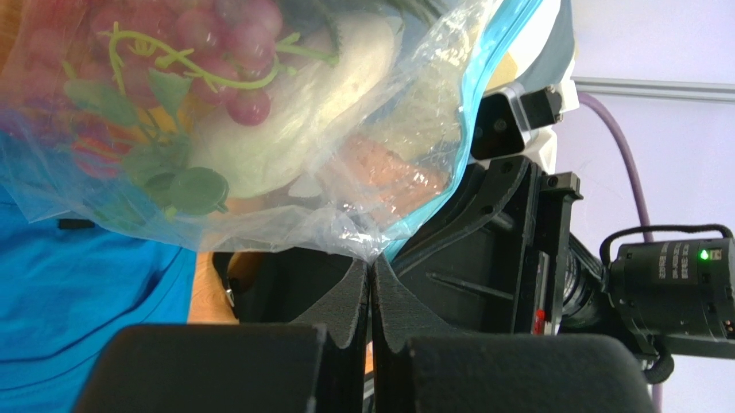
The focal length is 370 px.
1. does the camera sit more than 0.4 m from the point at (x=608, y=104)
Yes
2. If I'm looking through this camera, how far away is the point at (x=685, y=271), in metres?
0.196 m
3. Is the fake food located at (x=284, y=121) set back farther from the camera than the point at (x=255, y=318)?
No
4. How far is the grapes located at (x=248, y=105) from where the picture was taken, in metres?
0.138 m
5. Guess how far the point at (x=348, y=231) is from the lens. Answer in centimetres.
13.7 cm
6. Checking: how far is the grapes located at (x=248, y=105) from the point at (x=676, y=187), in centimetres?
94.3 cm
